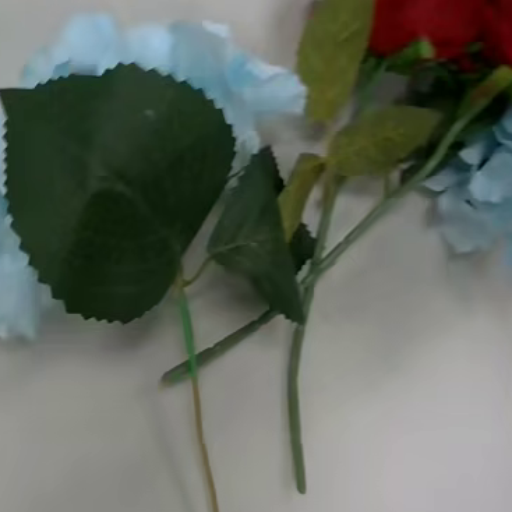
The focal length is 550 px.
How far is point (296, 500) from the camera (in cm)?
31.7
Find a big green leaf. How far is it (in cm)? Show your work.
Pixel: (375, 142)
Edge pixels: (335, 169), (426, 109)
Apparent size = √((426 - 335)² + (169 - 109)²) = 109 px
True size ≈ 5.3 cm
Distance = focal length × true size / apparent size = 550 × 5.3 / 109 = 26.7 cm
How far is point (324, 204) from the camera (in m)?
0.318
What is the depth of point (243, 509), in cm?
30.2
